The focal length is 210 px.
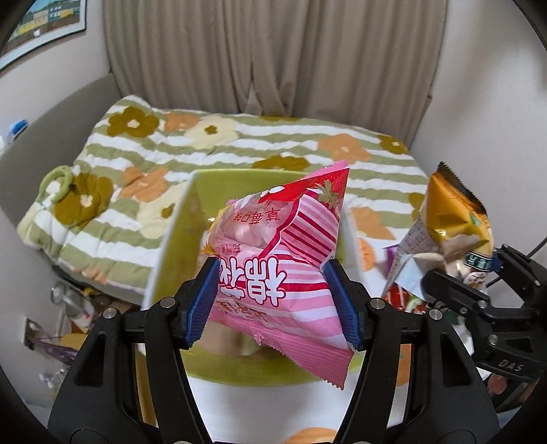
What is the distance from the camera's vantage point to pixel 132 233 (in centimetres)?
55.8

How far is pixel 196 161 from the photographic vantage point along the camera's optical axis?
826mm

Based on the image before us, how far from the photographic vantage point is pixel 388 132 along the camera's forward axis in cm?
118.4

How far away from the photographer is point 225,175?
0.343 m

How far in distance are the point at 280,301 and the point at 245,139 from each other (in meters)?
0.967

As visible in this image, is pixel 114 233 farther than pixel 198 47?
No

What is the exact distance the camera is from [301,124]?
108.7 centimetres

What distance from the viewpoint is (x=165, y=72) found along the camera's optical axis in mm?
882

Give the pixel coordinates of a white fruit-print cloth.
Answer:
(239, 400)

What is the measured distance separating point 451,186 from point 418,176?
104.2cm

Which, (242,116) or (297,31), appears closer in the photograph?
(297,31)

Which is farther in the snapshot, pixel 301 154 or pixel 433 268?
pixel 301 154

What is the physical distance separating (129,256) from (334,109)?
4.104 ft

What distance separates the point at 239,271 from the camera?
0.104 meters

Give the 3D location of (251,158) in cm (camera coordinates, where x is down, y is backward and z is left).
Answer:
(-21.9, -86.9, 9.0)

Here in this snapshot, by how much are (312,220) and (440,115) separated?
4.330ft

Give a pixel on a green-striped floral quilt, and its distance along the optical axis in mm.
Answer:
[239, 143], 935 mm

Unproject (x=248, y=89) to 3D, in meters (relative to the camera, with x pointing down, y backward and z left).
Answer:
(-0.666, -1.016, 0.138)

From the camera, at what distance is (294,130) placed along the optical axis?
3.410 ft
